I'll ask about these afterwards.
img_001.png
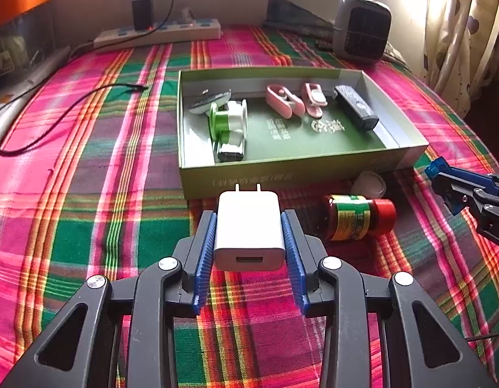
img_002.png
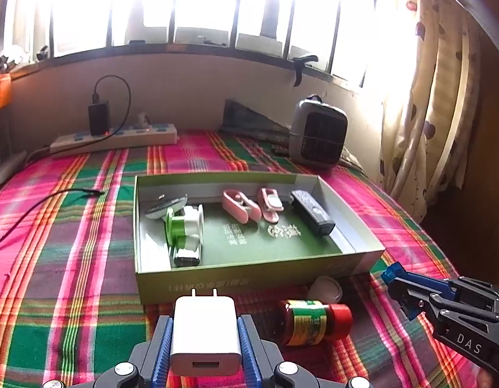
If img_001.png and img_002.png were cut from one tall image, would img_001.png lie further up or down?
down

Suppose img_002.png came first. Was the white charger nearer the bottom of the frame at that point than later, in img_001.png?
yes

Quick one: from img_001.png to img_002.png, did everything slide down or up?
down

